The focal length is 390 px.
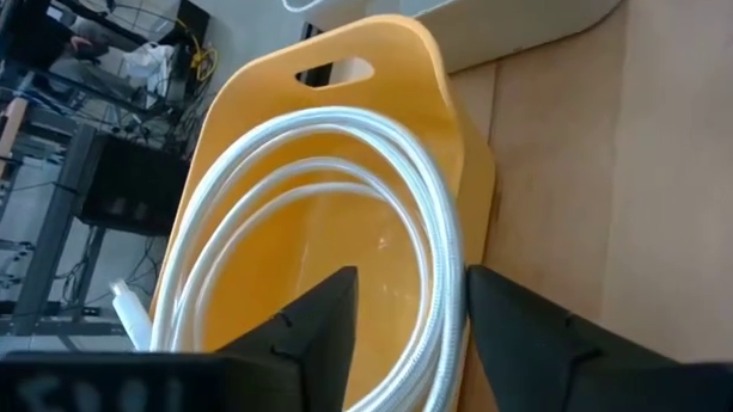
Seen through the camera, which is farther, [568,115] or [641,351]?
[568,115]

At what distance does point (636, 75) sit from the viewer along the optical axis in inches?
6.20

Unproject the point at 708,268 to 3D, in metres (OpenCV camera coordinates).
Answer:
(0.116, 0.021, 0.128)

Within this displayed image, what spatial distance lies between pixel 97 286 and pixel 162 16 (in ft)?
7.84

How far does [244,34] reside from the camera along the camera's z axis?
9.116 ft

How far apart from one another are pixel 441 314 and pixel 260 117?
147 millimetres

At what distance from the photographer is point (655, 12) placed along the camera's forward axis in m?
0.16

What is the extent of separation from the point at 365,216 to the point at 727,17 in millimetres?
177

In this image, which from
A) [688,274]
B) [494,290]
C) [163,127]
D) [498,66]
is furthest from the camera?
[163,127]

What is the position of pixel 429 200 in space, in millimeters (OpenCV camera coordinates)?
(19, -2, 117)

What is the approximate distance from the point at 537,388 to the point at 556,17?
0.16 meters

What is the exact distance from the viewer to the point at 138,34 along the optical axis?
11.531 ft

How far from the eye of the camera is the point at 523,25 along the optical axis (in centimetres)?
17.0

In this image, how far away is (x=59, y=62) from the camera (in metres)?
2.96

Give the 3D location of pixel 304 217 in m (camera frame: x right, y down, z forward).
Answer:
(-0.039, 0.008, 0.244)

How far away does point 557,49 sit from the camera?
18.2 centimetres

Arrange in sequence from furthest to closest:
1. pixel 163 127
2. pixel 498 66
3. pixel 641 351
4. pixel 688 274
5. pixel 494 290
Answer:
pixel 163 127
pixel 498 66
pixel 688 274
pixel 494 290
pixel 641 351

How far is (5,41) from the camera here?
256.3 centimetres

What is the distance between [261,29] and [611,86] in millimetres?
2822

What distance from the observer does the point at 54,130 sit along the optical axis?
100.35 inches

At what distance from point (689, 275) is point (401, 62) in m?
0.13

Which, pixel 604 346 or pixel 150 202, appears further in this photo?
pixel 150 202

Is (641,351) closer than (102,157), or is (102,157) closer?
(641,351)
